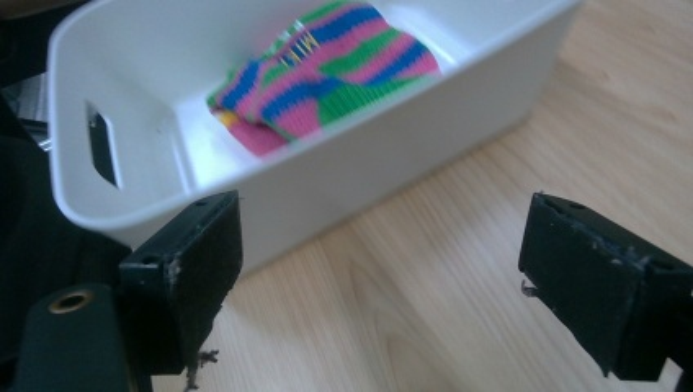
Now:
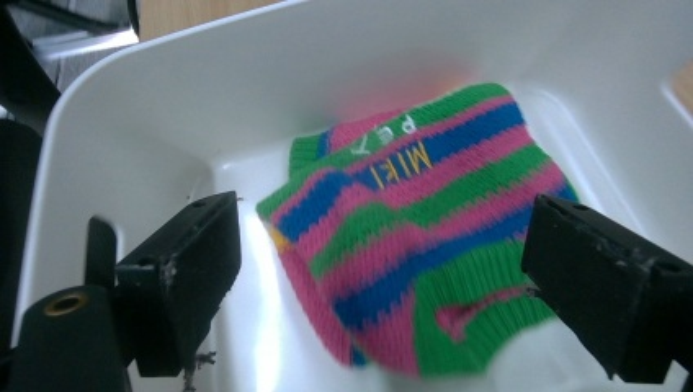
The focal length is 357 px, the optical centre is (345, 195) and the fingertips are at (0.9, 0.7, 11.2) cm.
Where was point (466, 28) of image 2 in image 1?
out of view
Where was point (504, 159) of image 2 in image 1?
[372, 38]
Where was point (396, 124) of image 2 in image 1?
[290, 28]
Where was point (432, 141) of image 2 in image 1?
[317, 31]
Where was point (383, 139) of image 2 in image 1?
[284, 39]
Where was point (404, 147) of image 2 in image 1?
[299, 39]
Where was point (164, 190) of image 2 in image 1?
[143, 126]
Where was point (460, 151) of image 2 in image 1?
[338, 35]
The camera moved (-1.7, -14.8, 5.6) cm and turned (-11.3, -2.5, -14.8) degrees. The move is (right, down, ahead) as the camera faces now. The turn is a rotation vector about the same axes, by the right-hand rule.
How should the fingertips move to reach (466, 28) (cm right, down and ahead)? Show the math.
Match in image 1: out of view, so can't triangulate
Depth ≈ 19.1 cm
Right of the camera = (x − centre x) × depth ÷ focal length = (466 − 345) × 19.1 ÷ 357 = 6.5 cm
Down from the camera = (y − centre y) × depth ÷ focal length = (28 − 195) × 19.1 ÷ 357 = -8.9 cm
Offset = (right, down, depth) − fingertips = (6.5, -8.9, 19.1) − (0.9, 0.7, 11.2) = (5.6, -9.6, 7.9) cm
Would closing now pinch that exact spot? no
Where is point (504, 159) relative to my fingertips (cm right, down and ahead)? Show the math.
Match in image 1: (372, 38)
Lens distortion: small
Without the rotation = (372, 38) rotated by (11.3, 2.5, 14.8) degrees = (446, -40)
Parallax in y = -40 − 159 = -199 px
Pixels from centre = -40 − 195 = -235 px
Depth = (focal length × move down − pixels from centre × move ahead) ÷ parallax = (357 × (-14.8) − (-235) × 5.6) ÷ (-199) = (-5283.6 − (-1316)) ÷ (-199) = -3967.6 ÷ (-199) = 19.9 cm
Right of the camera = (x − centre x) × depth ÷ focal length = (504 − 345) × 19.9 ÷ 357 = 8.9 cm
Down from the camera = (y − centre y) × depth ÷ focal length = (159 − 195) × 19.9 ÷ 357 = -2.0 cm
Offset = (right, down, depth) − fingertips = (8.9, -2.0, 19.9) − (0.9, 0.7, 11.2) = (8.0, -2.7, 8.7) cm
Would closing now pinch that exact spot? no
